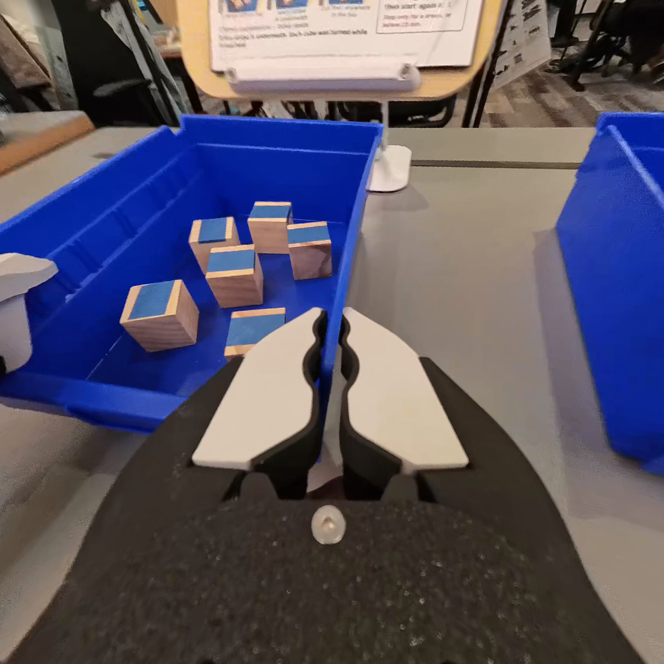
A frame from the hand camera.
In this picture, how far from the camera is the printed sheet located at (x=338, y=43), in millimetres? 289mm
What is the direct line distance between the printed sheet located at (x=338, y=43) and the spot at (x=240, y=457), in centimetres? 40cm
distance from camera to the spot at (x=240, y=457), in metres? 0.06m
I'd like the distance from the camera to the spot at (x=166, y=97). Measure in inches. 40in
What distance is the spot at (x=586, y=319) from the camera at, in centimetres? 22cm
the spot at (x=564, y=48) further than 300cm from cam yes
